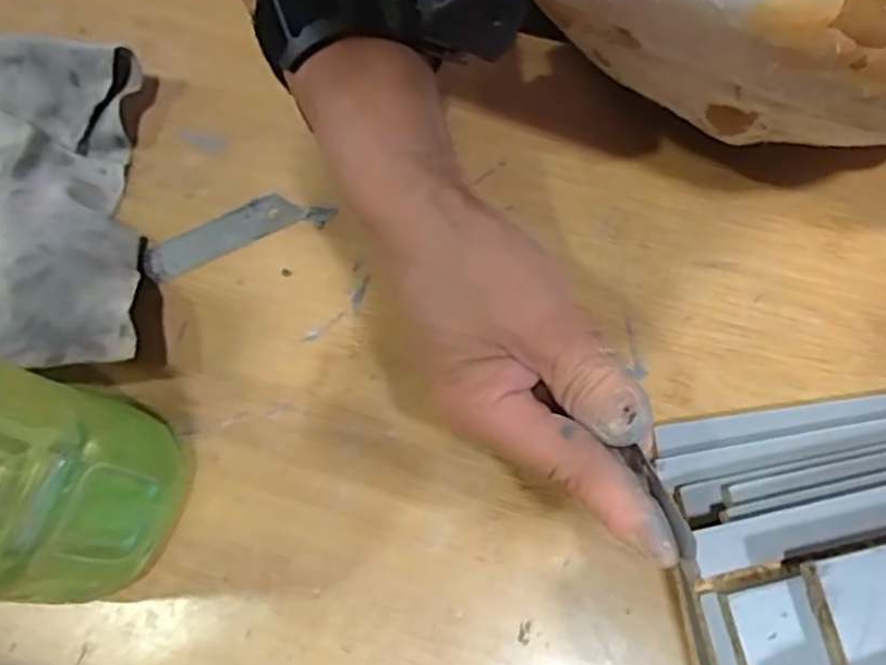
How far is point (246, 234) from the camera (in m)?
0.318
